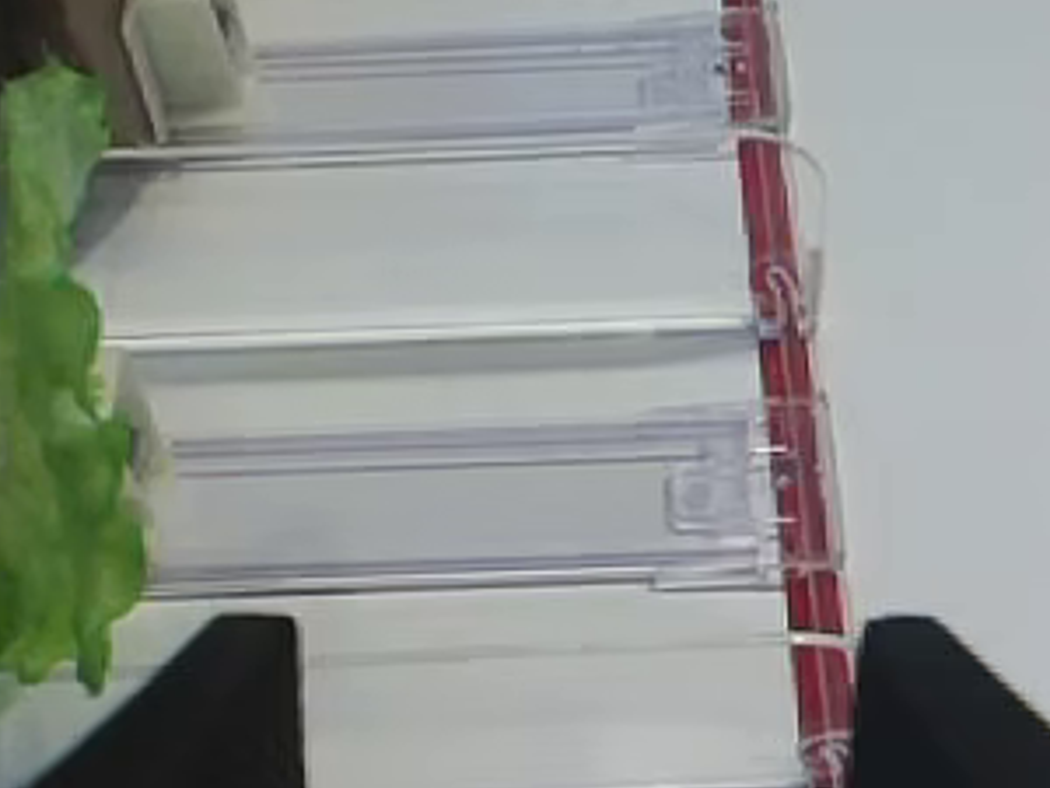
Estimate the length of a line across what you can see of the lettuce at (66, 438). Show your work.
Physical size ≈ 9.8 cm
Edges: (55, 668), (84, 74)
Size in pixels = √((84 - 55)² + (668 - 74)²) = 595 px
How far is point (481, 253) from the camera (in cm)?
37.9
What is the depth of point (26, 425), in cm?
24.5
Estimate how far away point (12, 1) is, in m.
0.339
